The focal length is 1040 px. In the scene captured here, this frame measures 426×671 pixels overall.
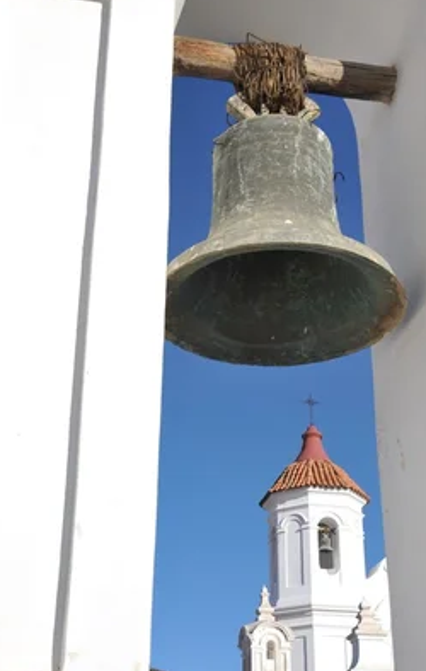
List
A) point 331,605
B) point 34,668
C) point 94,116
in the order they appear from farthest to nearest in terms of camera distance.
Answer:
point 331,605
point 94,116
point 34,668

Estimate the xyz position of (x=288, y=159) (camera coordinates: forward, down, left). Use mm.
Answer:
(2421, -413, -178)

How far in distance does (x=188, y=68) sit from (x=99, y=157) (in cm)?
59

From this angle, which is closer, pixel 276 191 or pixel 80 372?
pixel 80 372

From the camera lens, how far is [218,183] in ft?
8.28

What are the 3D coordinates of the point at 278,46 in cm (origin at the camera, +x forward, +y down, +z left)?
(264, -74, -17)

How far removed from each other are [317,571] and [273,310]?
20130 millimetres

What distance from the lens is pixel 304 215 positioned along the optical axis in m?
2.33

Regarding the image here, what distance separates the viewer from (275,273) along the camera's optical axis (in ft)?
8.49

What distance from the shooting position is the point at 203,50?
103 inches

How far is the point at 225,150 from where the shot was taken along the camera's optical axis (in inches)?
99.6

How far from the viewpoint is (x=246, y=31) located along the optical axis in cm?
311

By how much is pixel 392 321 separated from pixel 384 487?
0.43 metres

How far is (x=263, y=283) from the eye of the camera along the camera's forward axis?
2583 millimetres

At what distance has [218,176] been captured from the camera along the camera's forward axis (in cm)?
253

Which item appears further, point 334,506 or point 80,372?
point 334,506

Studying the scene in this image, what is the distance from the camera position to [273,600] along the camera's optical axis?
22.4 m

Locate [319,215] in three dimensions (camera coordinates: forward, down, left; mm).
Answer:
(2368, -275, -244)

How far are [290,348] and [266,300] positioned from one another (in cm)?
13

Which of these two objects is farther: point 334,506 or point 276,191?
point 334,506

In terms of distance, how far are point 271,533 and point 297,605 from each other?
1639 mm

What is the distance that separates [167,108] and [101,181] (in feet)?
0.82

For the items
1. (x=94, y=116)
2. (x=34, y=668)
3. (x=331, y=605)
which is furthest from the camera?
(x=331, y=605)
